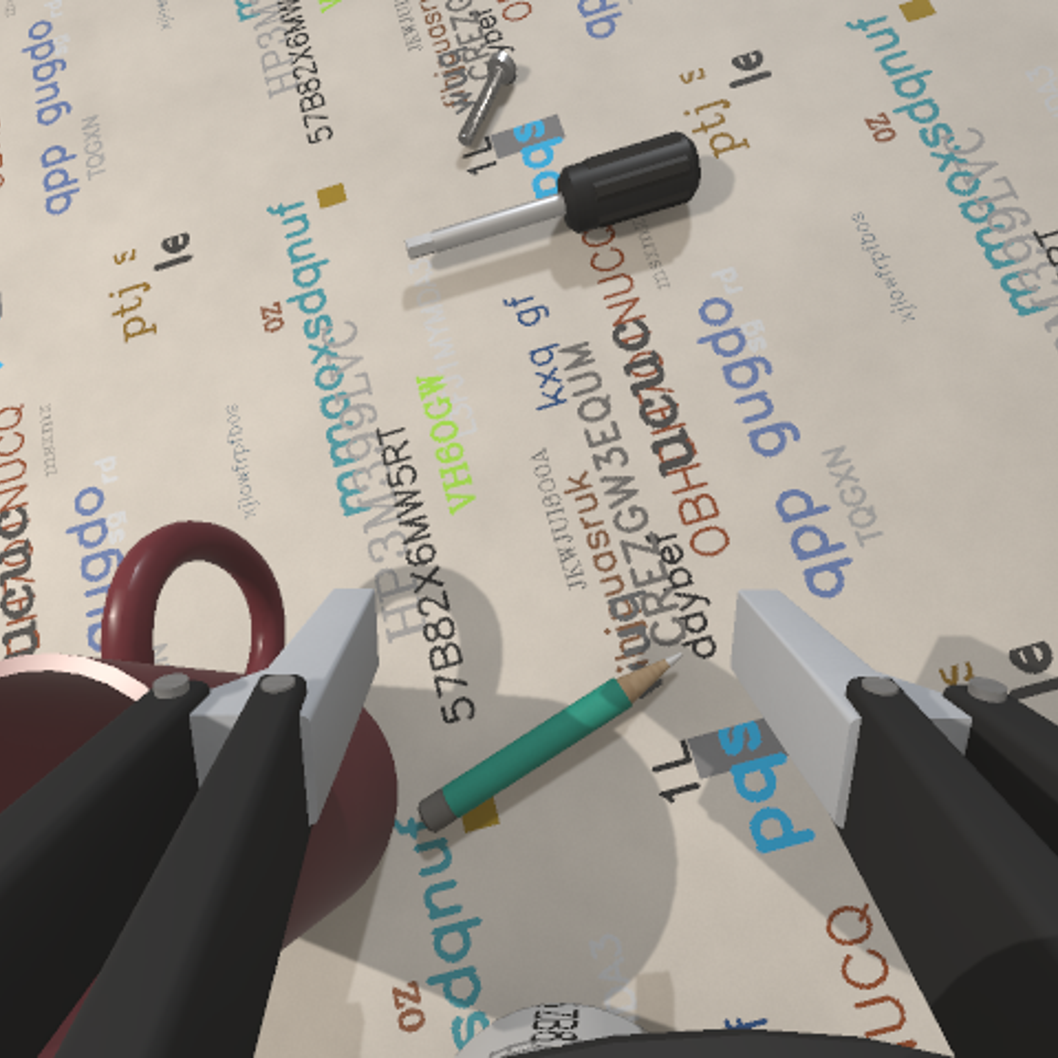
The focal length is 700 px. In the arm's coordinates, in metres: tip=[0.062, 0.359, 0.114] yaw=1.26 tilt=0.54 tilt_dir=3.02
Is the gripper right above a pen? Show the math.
Pen: at (538, 746)
Spot straight below the gripper: (567, 658)
Offset right in the image ≈ -0.009 m
Offset up in the image ≈ -0.027 m
Image right, in the arm's axes = (cos(yaw), sin(yaw)) = (cos(1.26), sin(1.26)) = (0.306, 0.952)
Image up, in the arm's axes = (-sin(yaw), cos(yaw)) = (-0.952, 0.306)
Move = offset right * image right + offset up * image up = -0.009 * (0.306, 0.952) + (-0.027) * (-0.952, 0.306) = (0.023, -0.017) m
New position = tip + move = (0.062, 0.359) + (0.023, -0.017) = (0.085, 0.342) m
Distance to move = sqrt(0.023^2 + (-0.017)^2) = 0.029 m
Lined up (within 0.02 m)? 0.029 >= 0.02, so no
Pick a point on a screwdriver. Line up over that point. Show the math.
Screwdriver: at (591, 195)
Spot straight below the gripper: (567, 658)
Offset right in the image ≈ 0.012 m
Offset up in the image ≈ 0.156 m
Image right, in the arm's axes = (cos(yaw), sin(yaw)) = (cos(1.26), sin(1.26)) = (0.306, 0.952)
Image up, in the arm's axes = (-sin(yaw), cos(yaw)) = (-0.952, 0.306)
Move = offset right * image right + offset up * image up = 0.012 * (0.306, 0.952) + 0.156 * (-0.952, 0.306) = (-0.145, 0.059) m
New position = tip + move = (0.062, 0.359) + (-0.145, 0.059) = (-0.083, 0.418) m
Distance to move = sqrt((-0.145)^2 + 0.059^2) = 0.157 m
Lined up before moving (within 0.02 m)? 0.157 >= 0.02, so no
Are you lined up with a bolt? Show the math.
Bolt: at (488, 93)
Spot straight below the gripper: (567, 658)
Offset right in the image ≈ -0.027 m
Offset up in the image ≈ 0.218 m
Image right, in the arm's axes = (cos(yaw), sin(yaw)) = (cos(1.26), sin(1.26)) = (0.306, 0.952)
Image up, in the arm's axes = (-sin(yaw), cos(yaw)) = (-0.952, 0.306)
Move = offset right * image right + offset up * image up = -0.027 * (0.306, 0.952) + 0.218 * (-0.952, 0.306) = (-0.216, 0.041) m
New position = tip + move = (0.062, 0.359) + (-0.216, 0.041) = (-0.154, 0.400) m
Distance to move = sqrt((-0.216)^2 + 0.041^2) = 0.220 m
Lined up (within 0.02 m)? 0.220 >= 0.02, so no
